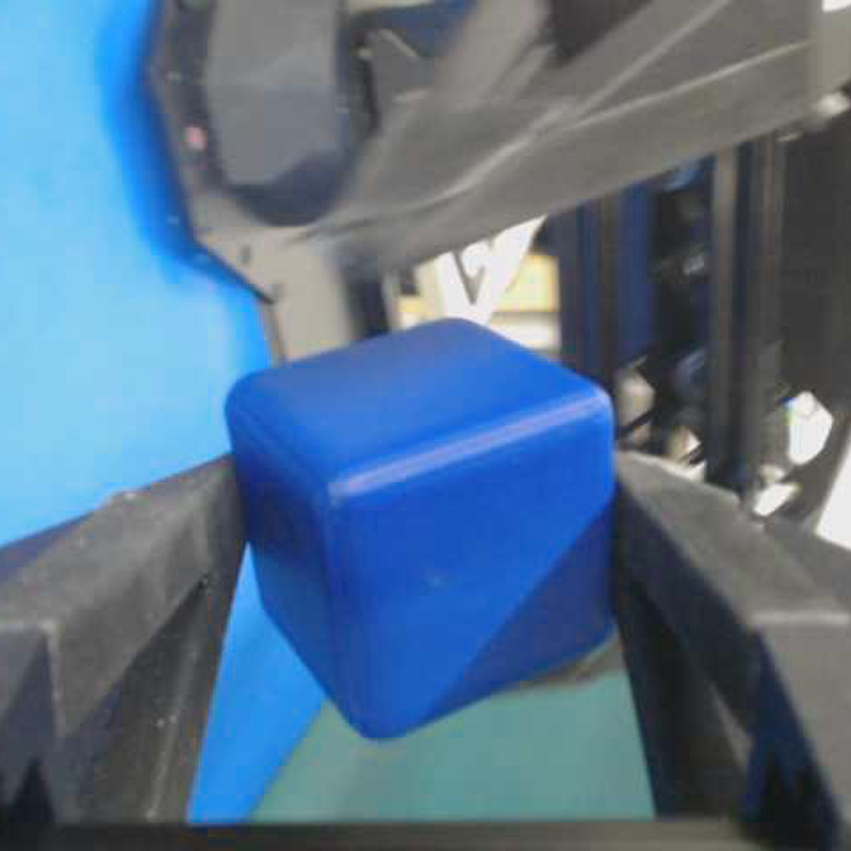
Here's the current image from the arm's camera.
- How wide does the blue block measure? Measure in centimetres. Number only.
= 4.9
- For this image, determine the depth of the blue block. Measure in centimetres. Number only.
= 12.7
